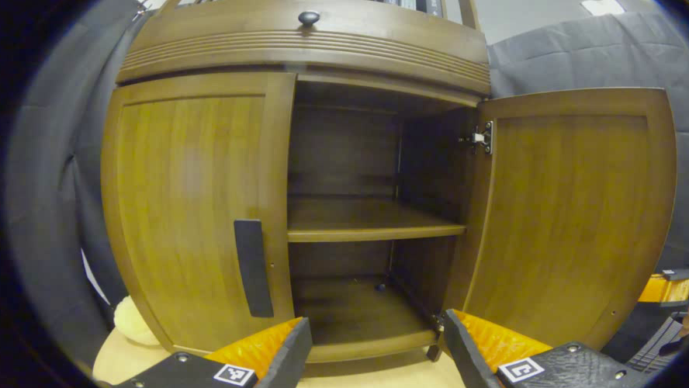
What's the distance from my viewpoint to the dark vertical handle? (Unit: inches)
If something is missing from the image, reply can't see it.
Approximately 10.7 in.
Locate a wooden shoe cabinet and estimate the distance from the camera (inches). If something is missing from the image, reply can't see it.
(311, 44), 10.5 in
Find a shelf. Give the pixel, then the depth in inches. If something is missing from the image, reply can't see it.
(365, 217), 17.1 in
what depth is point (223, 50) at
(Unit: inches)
Depth: 9.7 in.
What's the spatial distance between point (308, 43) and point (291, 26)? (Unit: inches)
I'd say 1.7 in.
